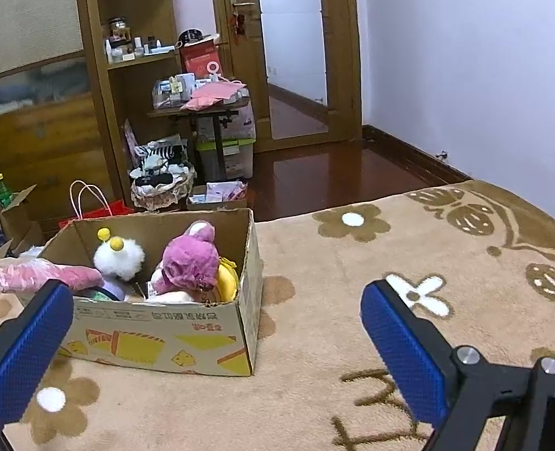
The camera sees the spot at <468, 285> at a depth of 0.382 meters.
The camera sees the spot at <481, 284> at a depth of 0.378 meters.
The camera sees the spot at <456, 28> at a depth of 1.248 meters.
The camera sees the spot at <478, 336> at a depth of 0.314 meters.
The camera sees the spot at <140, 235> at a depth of 0.397 meters.
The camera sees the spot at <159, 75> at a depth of 1.377 meters.
